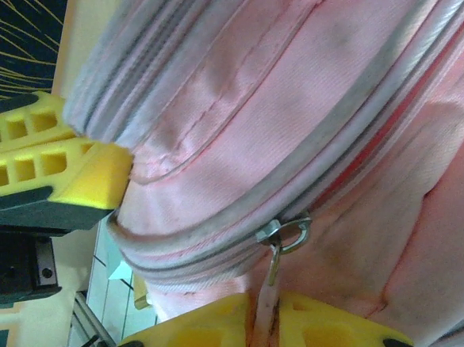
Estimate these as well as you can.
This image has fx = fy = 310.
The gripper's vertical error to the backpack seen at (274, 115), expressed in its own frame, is 0.055m up.
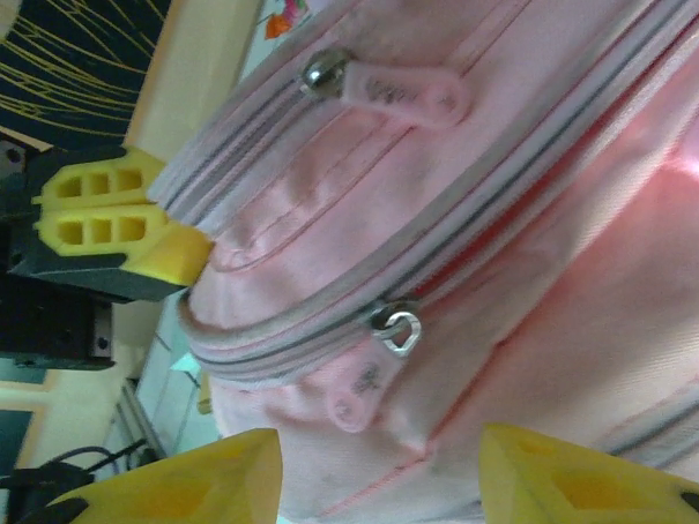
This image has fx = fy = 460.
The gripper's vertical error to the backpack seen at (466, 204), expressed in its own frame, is 0.042m up.
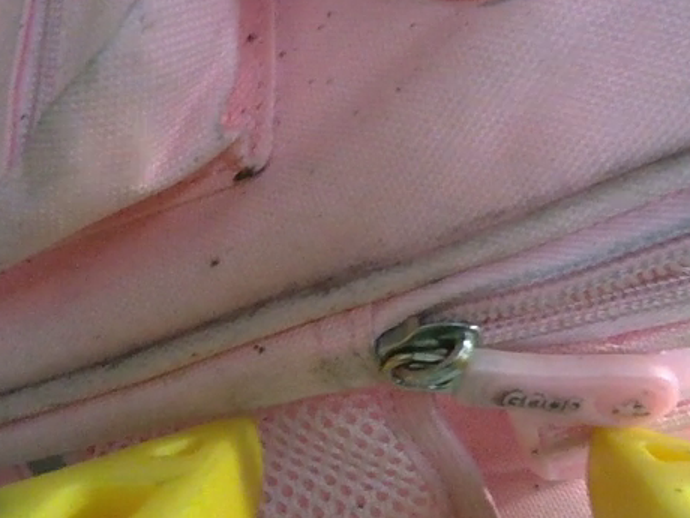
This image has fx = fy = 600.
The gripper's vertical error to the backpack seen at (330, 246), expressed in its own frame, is 0.033m up.
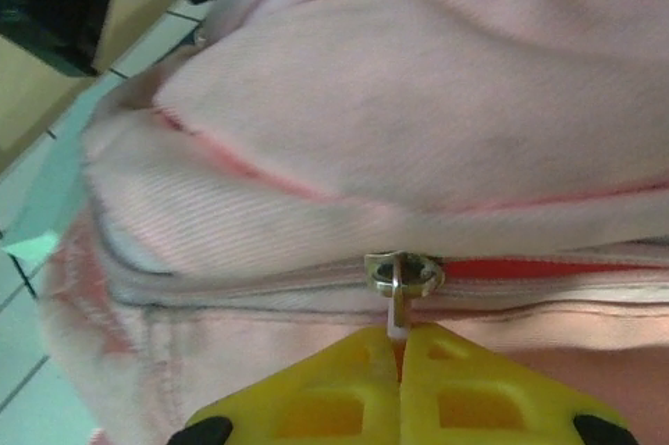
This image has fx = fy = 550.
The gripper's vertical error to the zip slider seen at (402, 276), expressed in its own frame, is 0.016m up.
